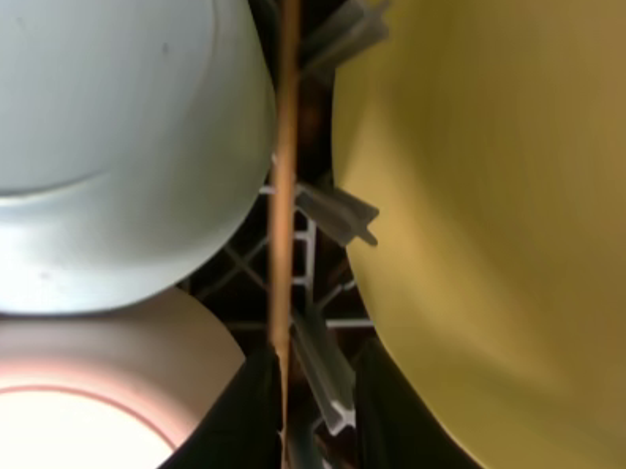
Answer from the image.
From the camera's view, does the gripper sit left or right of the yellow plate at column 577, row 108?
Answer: left
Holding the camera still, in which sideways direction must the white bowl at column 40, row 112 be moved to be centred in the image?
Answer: right
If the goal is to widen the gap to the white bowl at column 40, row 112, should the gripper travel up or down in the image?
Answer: down
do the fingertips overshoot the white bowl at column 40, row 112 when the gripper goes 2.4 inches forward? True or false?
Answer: true
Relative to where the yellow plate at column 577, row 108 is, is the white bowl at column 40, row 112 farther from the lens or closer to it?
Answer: closer
